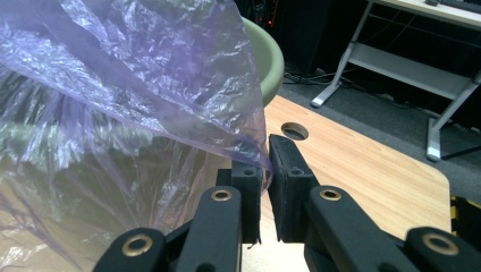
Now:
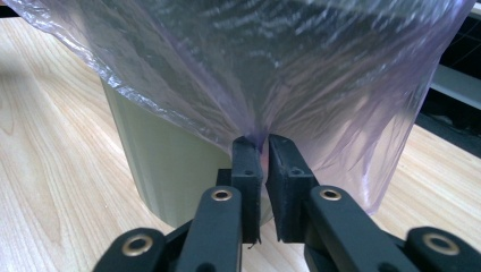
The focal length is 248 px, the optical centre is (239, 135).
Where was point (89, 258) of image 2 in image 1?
out of view
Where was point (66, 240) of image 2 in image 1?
out of view
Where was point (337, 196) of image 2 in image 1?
on the gripper
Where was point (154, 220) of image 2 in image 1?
hidden
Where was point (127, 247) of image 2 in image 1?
on the gripper
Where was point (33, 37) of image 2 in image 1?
out of view
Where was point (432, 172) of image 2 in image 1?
[348, 168]
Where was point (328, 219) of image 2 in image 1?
on the gripper
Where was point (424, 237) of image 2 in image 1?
on the gripper
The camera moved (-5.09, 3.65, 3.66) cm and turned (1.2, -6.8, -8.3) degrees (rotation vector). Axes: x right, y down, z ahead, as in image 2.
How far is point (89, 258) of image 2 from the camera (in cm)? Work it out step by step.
Same point in image 1: out of view, so can't triangulate
Depth ≈ 17.9 cm
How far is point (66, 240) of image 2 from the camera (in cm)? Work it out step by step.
Same point in image 1: out of view, so can't triangulate
Depth ≈ 18.5 cm
